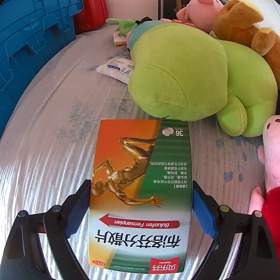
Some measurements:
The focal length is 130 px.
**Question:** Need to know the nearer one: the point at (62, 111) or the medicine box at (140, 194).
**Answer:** medicine box at (140, 194)

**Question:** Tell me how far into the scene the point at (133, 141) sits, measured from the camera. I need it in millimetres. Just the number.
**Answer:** 110

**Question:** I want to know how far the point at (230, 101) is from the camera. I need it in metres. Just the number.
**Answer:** 0.113

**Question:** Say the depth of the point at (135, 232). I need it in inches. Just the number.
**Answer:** 3.1

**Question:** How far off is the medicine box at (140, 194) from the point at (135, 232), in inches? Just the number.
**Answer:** 1.2

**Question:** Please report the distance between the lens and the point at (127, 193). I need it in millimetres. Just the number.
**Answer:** 92

